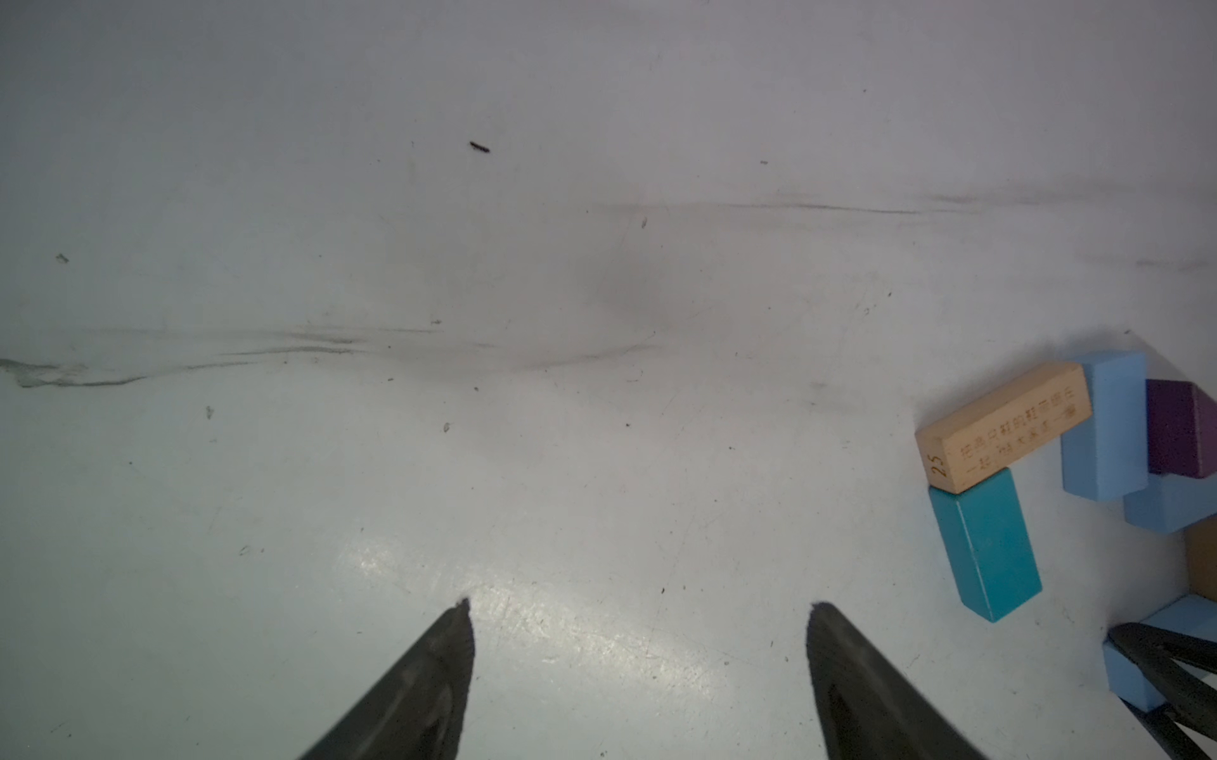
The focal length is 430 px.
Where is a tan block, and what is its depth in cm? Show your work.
Pixel: (1008, 423)
Edges: (925, 469), (1085, 383)
Apparent size = √((1085 - 925)² + (469 - 383)²) = 182 px
Physical size ≈ 7.8 cm
Depth = focal length × physical size / apparent size = 430 × 7.8 / 182 = 18.4 cm
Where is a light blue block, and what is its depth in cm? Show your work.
Pixel: (1105, 447)
Edges: (1102, 352), (1105, 500)
Apparent size = √((1105 - 1102)² + (500 - 352)²) = 148 px
Physical size ≈ 6.3 cm
Depth = focal length × physical size / apparent size = 430 × 6.3 / 148 = 18.3 cm
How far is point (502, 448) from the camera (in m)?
0.155
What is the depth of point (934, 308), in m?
0.183
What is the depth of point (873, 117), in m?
0.170
